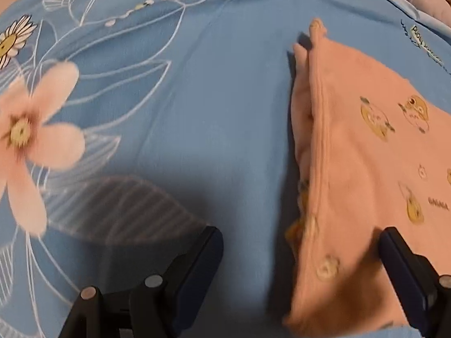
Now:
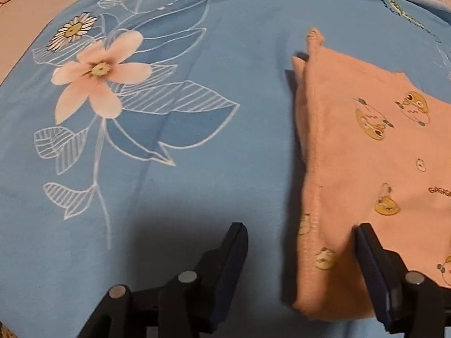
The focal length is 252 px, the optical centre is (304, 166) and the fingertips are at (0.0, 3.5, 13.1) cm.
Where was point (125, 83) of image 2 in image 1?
[49, 167]
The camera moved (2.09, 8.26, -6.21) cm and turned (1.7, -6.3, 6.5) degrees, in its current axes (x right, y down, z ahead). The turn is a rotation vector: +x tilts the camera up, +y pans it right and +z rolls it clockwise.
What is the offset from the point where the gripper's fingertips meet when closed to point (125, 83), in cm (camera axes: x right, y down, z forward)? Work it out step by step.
In image 1: (49, 167)
Lens distortion: too large to triangulate
Depth ≈ 15.2 cm
Right of the camera ≈ -14.0 cm
Down from the camera ≈ -6.4 cm
From the fingertips = (right, down, depth) - fingertips = (-14.0, -6.4, 15.2) - (0.0, 3.5, 13.1) = (-14.0, -9.9, 2.1) cm
If I closed now, would that point be between the fingertips? no
